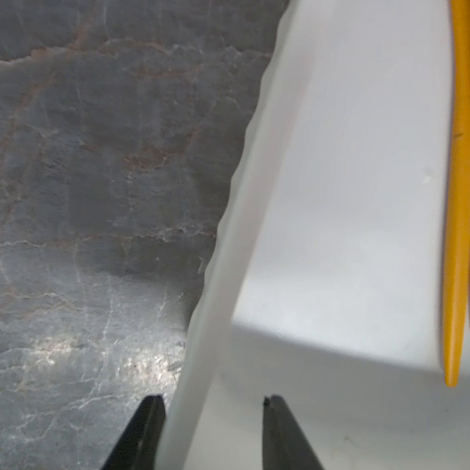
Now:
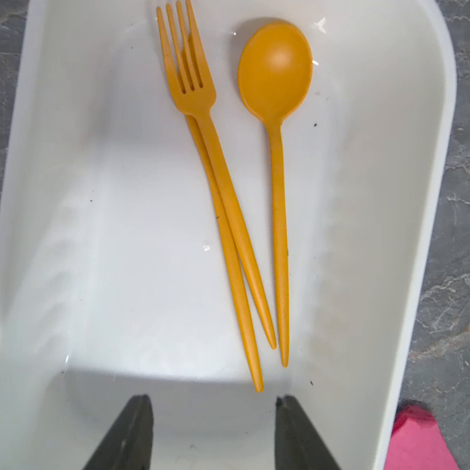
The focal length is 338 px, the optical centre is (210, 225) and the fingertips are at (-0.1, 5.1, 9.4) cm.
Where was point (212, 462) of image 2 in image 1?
[374, 463]
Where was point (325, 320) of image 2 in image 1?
out of view
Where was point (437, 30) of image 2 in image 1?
out of view
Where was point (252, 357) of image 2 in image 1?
[453, 339]
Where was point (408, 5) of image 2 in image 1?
out of view
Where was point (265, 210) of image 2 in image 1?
out of view
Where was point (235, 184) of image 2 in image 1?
out of view
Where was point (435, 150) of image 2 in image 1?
out of view
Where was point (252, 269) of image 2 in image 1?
out of view
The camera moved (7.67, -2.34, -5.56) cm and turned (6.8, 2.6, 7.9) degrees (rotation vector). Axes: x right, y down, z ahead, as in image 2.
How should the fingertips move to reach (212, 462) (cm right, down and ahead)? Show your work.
Match in image 1: (374, 463)
Lens distortion: small
Corrected for the turn = (374, 463) rotated by (-6.8, -2.6, -7.9) degrees = (405, 495)
Disparity in x = 405 - 212 = 193 px
Pixels from centre = 405 - 210 = 195 px
Depth = (focal length * move right - pixels from centre * move ahead) / disparity = (338 * 7.67 - 195 * (-5.56)) / 193 = (2592.46 - (-1084.2)) / 193 = 3676.66 / 193 = 19.1 cm
Right of the camera: about 0.1 cm
Down from the camera: about 12.6 cm
From the fingertips = (right, down, depth) - fingertips = (0.1, 12.6, 19.1) - (-0.1, 5.1, 9.4) = (0.2, 7.5, 9.7) cm
Between the fingers? no
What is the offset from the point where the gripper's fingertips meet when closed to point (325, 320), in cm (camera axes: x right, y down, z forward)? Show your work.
Match in image 1: out of view, so can't triangulate
Depth by eye: about 19.2 cm
Right of the camera: about 6.6 cm
Down from the camera: about 5.0 cm
From the fingertips = (right, down, depth) - fingertips = (6.6, 5.0, 19.2) - (-0.1, 5.1, 9.4) = (6.7, -0.1, 9.8) cm
Between the fingers? no
